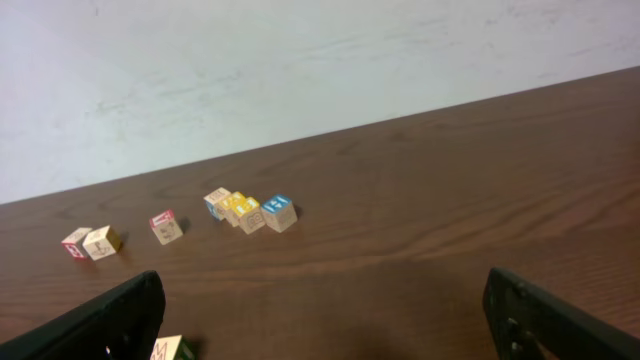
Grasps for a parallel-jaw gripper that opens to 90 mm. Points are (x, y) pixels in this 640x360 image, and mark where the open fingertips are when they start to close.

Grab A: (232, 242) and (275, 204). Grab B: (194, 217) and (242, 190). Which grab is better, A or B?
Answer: A

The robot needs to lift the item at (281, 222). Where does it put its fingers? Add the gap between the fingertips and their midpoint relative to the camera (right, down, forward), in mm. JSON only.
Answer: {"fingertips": [[214, 233], [262, 200]], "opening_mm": 78, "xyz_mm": [-102, 50, 429]}

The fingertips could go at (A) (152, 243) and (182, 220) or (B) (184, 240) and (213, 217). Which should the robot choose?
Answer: A

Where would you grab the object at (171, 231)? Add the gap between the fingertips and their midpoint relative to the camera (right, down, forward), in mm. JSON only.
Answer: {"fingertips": [[147, 249], [188, 216]], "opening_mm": 67, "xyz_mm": [-200, 72, 435]}

